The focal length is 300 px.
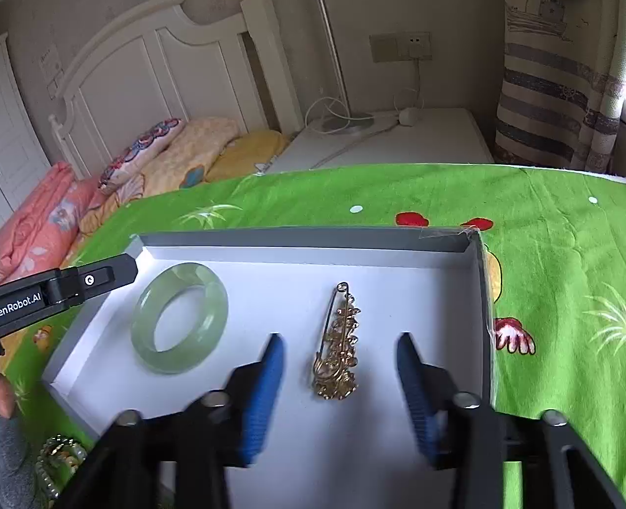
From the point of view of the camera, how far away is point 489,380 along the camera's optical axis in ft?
0.31

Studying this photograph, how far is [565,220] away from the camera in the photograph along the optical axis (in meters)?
0.18

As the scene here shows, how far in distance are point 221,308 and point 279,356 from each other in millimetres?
95

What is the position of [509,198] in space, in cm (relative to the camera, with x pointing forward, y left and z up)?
(21.2, -16.2, 4.9)

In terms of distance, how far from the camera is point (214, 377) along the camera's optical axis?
0.16 metres

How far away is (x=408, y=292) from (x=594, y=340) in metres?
0.12

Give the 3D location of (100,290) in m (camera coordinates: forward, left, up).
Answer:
(0.131, 0.113, -0.017)

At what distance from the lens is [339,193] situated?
10.79 inches

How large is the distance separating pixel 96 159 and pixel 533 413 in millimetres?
1887

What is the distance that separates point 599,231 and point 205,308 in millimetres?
297

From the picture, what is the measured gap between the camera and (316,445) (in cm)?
12.0

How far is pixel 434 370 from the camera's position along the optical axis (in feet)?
0.29

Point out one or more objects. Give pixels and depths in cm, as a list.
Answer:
- green cartoon-print cloth [584,258]: 14.7 cm
- tray [308,237]: 20.0 cm
- white nightstand [387,139]: 67.8 cm
- gold filigree brooch pin [338,343]: 15.4 cm

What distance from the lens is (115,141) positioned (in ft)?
3.91

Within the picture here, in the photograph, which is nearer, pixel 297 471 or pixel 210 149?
pixel 297 471

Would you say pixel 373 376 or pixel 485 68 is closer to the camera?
pixel 373 376

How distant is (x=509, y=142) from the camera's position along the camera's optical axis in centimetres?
51.4

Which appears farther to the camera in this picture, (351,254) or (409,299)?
(351,254)
